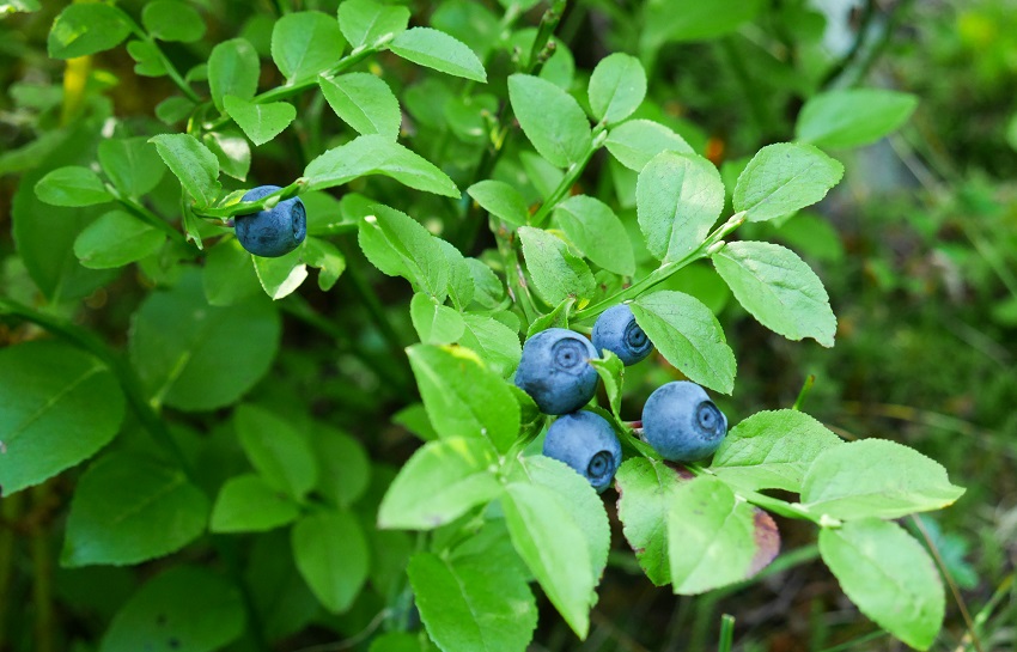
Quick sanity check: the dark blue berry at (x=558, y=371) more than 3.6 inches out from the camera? Yes
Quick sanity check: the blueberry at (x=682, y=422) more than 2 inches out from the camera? Yes
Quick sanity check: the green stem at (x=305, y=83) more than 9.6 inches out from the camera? No
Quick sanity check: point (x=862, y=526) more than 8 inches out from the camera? No
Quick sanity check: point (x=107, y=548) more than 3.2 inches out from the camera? Yes
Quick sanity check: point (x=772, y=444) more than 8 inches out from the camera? No
